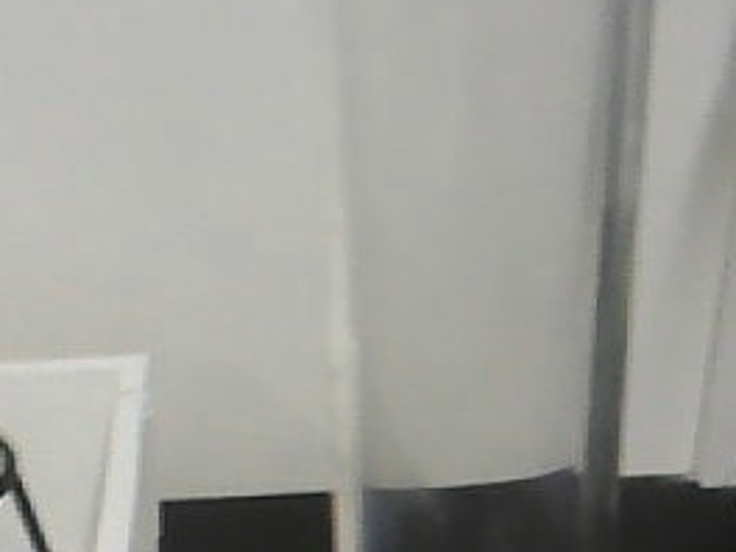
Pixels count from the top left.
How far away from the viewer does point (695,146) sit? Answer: 675 mm
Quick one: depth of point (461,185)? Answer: 87 mm
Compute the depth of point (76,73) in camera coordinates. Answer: 636 mm
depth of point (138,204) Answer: 662 mm
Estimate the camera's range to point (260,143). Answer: 655 mm
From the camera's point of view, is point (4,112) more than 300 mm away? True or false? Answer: true
